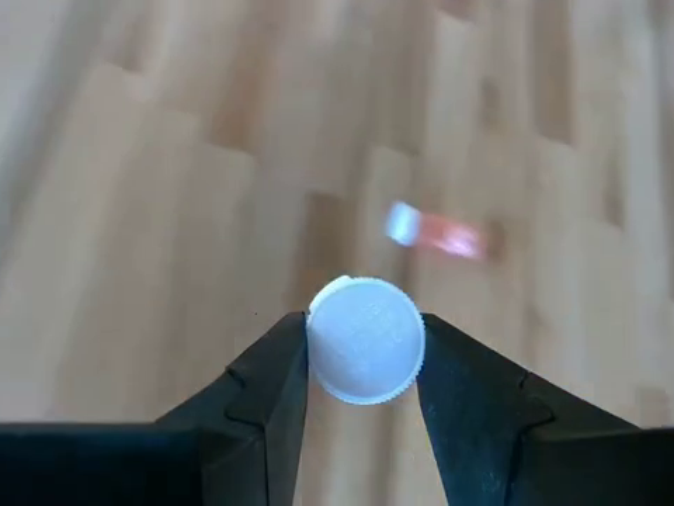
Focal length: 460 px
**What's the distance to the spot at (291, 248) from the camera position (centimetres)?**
Somewhere near 31.7 cm.

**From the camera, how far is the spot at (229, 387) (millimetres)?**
I'd say 68 mm.

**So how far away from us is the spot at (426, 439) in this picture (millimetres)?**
It's 303 mm away.

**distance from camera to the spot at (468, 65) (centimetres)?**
39.2 cm, roughly.

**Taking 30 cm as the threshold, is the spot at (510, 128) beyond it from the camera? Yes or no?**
Yes.

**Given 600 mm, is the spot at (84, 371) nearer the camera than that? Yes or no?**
Yes.

